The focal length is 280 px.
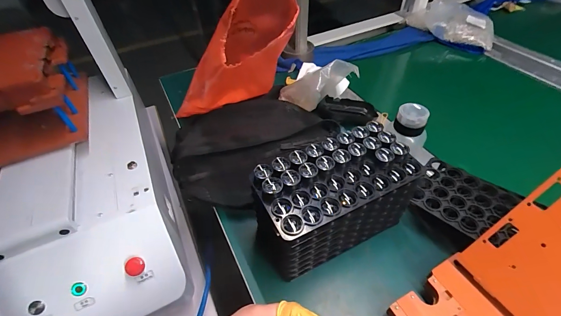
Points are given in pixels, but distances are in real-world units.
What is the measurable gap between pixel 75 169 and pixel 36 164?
7.0 cm

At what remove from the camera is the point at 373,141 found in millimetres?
354

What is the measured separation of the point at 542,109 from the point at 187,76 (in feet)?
3.055

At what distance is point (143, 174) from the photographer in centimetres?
53.8

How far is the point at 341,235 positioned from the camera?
35.2 centimetres

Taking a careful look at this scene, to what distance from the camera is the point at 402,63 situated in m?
0.873

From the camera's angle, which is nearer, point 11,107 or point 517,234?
point 517,234

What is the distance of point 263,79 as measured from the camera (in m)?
0.638

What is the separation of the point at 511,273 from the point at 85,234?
23.18 inches

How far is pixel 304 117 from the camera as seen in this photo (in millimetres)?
534

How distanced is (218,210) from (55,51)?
19.87 inches

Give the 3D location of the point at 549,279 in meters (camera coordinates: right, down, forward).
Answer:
(0.270, 0.122, 0.283)

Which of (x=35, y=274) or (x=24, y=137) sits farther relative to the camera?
(x=24, y=137)

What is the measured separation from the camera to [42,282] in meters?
0.440

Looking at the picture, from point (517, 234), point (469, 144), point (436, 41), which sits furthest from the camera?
point (469, 144)

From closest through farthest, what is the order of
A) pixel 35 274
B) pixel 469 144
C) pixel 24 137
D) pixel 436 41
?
pixel 35 274 < pixel 24 137 < pixel 436 41 < pixel 469 144

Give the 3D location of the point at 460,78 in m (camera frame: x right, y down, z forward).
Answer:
(0.528, -0.233, 0.829)

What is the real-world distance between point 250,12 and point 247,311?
496 mm

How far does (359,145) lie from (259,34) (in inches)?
14.26

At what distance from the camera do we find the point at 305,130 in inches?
20.12

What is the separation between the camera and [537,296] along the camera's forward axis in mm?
288

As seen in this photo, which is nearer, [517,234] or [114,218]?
[517,234]

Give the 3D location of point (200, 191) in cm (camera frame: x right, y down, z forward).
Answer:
(-13.2, 5.5, 46.6)
